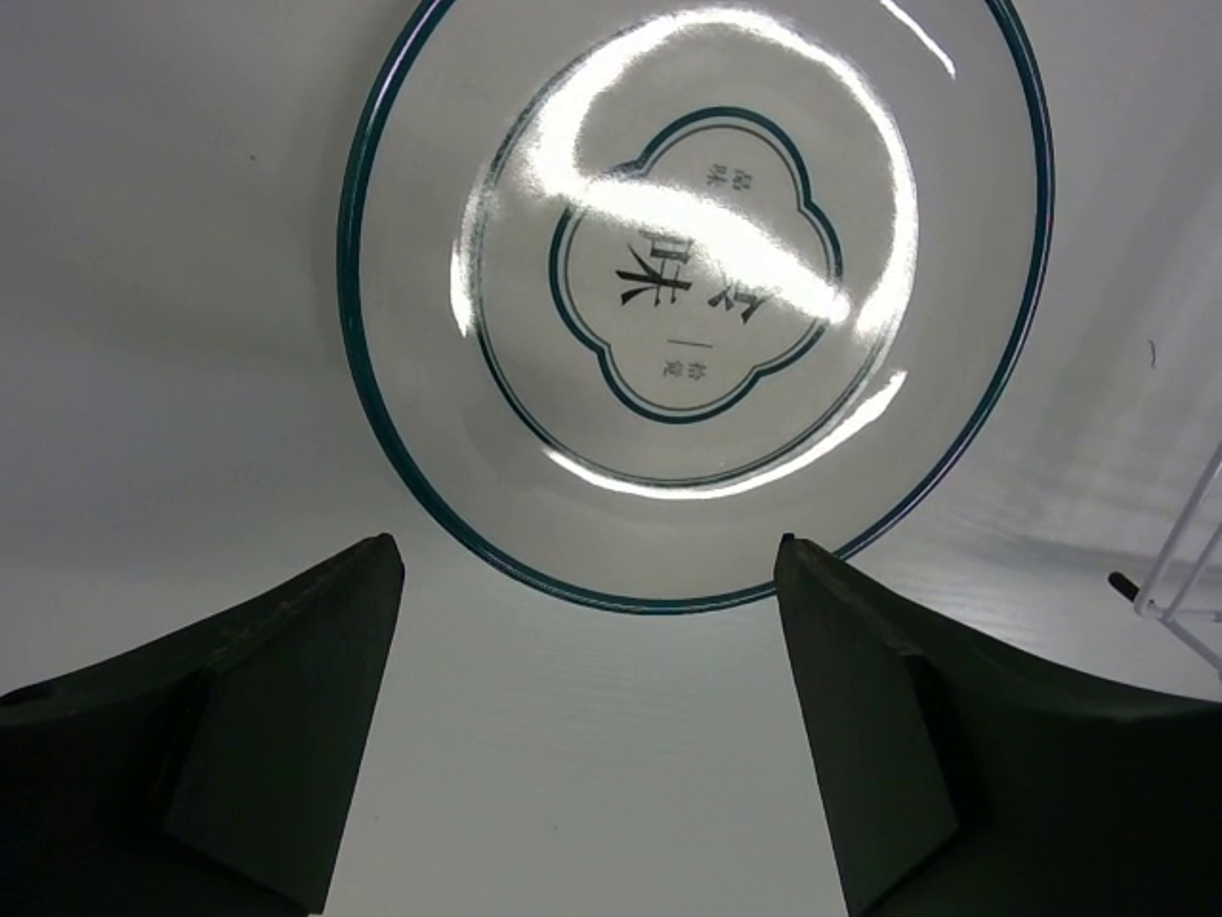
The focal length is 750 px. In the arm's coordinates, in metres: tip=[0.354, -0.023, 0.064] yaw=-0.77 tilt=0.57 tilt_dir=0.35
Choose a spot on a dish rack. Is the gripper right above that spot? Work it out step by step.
Dish rack: pixel (1177, 612)
Spot straight below the gripper: (535, 457)
Error right in the picture ≈ 0.253 m
Error up in the picture ≈ -0.093 m
Picture right, in the arm's axes = (cos(yaw), sin(yaw)) = (cos(-0.77), sin(-0.77)) = (0.718, -0.696)
Picture up, in the arm's axes = (-sin(yaw), cos(yaw)) = (0.696, 0.718)
Move = error right × picture right + error up × picture up = 0.253 × (0.718, -0.696) + (-0.093) × (0.696, 0.718) = (0.117, -0.243) m
Goal = tip + move = (0.354, -0.023) + (0.117, -0.243) = (0.471, -0.266) m
Distance to move = √(0.117² + (-0.243)²) = 0.270 m
Lined up (within 0.02 m)? 0.270 ≥ 0.02, so no
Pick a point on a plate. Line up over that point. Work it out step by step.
Plate: pixel (694, 268)
Spot straight below the gripper: (535, 457)
Error right in the picture ≈ 0.042 m
Error up in the picture ≈ 0.048 m
Picture right, in the arm's axes = (cos(yaw), sin(yaw)) = (cos(-0.77), sin(-0.77)) = (0.718, -0.696)
Picture up, in the arm's axes = (-sin(yaw), cos(yaw)) = (0.696, 0.718)
Move = error right × picture right + error up × picture up = 0.042 × (0.718, -0.696) + 0.048 × (0.696, 0.718) = (0.064, 0.005) m
Goal = tip + move = (0.354, -0.023) + (0.064, 0.005) = (0.418, -0.018) m
Distance to move = √(0.064² + 0.005²) = 0.064 m
Lined up before moving (within 0.02 m)? 0.064 ≥ 0.02, so no
